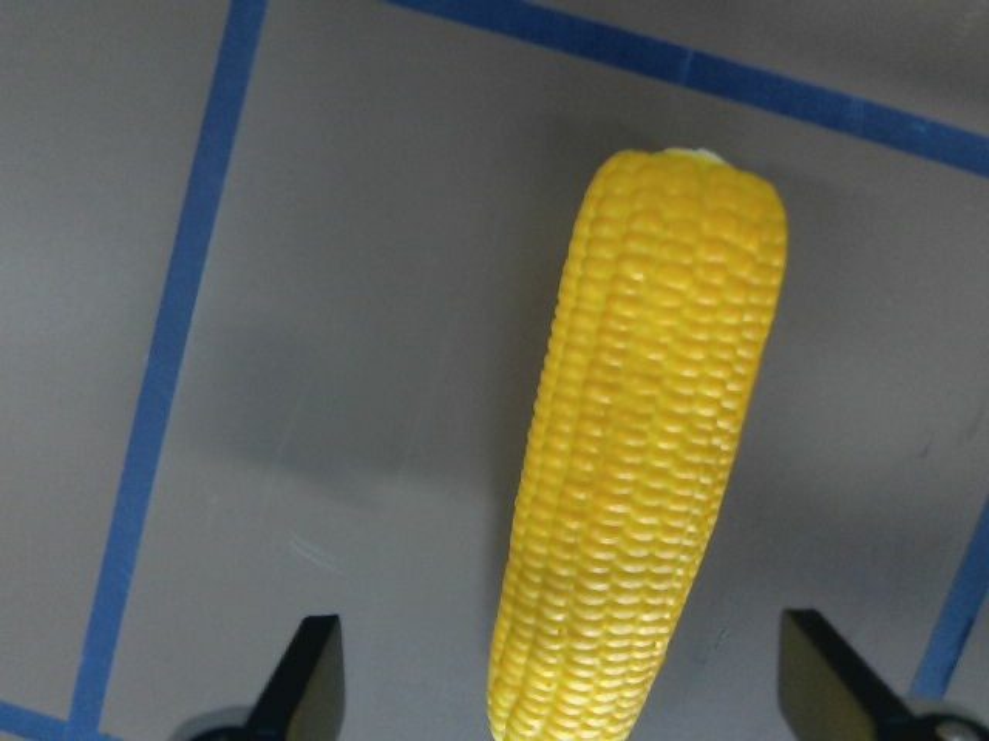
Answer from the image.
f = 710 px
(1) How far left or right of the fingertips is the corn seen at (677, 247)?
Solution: The lateral offset of the corn seen at (677, 247) from the gripper fingertips is 2.5 cm right.
